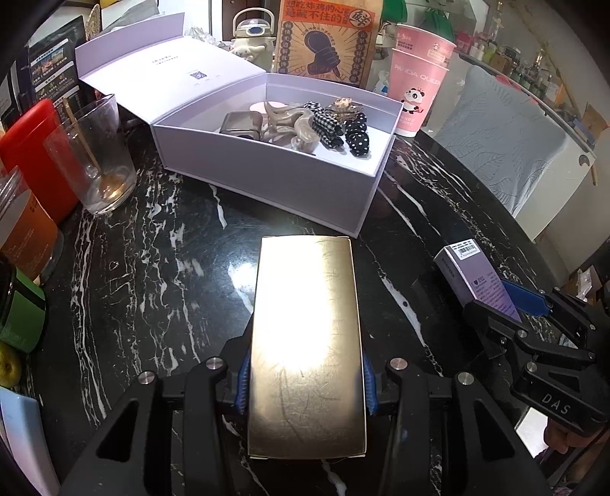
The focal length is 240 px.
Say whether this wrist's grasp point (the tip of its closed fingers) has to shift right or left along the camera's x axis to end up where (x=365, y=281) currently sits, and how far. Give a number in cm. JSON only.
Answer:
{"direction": "right", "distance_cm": 4.4}

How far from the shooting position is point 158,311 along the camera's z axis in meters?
0.135

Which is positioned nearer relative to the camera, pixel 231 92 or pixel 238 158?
pixel 238 158

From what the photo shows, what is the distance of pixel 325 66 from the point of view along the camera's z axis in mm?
275

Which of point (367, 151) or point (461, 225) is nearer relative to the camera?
point (461, 225)

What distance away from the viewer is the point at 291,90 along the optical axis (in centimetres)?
29.6

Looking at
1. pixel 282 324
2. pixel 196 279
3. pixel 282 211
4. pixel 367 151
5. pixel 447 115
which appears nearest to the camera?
pixel 282 324

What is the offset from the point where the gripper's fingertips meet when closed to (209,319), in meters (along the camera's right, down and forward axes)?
(-0.060, 0.004, 0.006)

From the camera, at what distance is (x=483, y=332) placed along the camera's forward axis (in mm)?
113

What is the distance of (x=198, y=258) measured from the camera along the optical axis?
161mm

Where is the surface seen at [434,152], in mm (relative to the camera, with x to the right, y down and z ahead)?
(196, -158, 288)

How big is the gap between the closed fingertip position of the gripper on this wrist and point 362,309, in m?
0.043

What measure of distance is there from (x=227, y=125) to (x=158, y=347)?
212 mm

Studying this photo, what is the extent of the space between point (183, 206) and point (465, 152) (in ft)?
2.794

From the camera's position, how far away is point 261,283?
0.099m

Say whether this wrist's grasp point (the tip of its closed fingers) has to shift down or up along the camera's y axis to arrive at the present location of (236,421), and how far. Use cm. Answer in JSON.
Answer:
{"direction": "down", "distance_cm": 5.7}

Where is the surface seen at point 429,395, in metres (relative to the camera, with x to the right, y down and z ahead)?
(0.044, 0.048, 0.063)

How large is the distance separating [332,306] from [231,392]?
0.170 ft

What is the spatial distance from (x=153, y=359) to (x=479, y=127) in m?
0.965

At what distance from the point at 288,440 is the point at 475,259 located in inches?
6.81

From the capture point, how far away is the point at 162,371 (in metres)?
0.114

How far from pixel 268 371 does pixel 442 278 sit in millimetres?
155

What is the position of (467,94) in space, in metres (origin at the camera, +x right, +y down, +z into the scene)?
(0.580, -0.583, 0.522)

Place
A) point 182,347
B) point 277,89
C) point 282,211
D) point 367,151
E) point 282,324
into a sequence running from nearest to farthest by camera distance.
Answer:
point 282,324
point 182,347
point 282,211
point 367,151
point 277,89

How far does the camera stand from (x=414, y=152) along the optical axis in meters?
0.277

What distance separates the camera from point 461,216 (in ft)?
0.696

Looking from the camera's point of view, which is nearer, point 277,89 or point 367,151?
point 367,151
